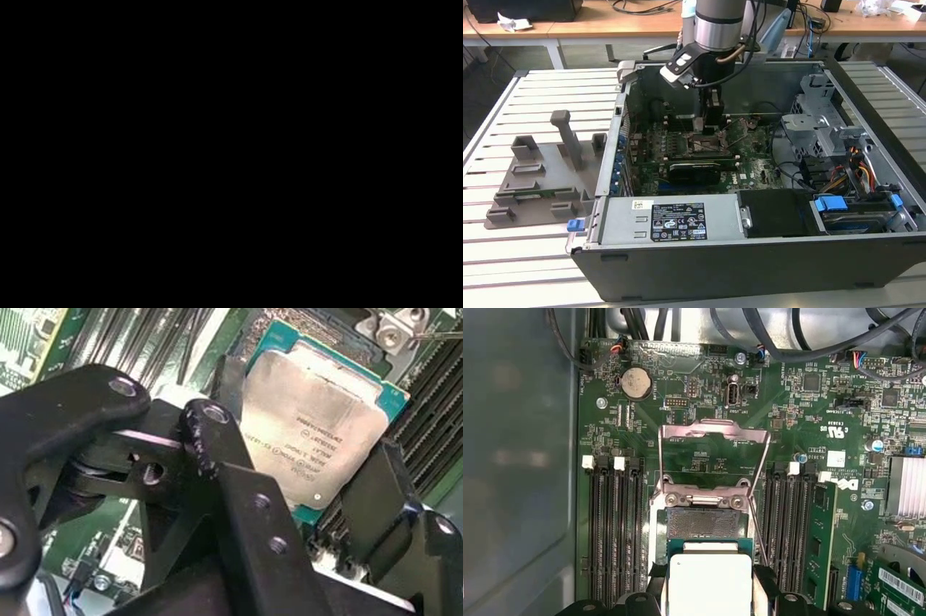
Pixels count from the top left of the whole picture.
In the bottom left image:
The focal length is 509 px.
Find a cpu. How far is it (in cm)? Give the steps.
Position in the image: (325, 431)
Endpoints: (242, 383), (362, 462)
Size in the image = √((362 − 242)² + (462 − 383)²) = 144 px
True size ≈ 4.4 cm
Depth = focal length × true size / size in the image = 509 × 4.4 / 144 = 15.6 cm
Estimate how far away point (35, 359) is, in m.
0.198
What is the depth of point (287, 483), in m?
0.155
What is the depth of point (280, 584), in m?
0.072
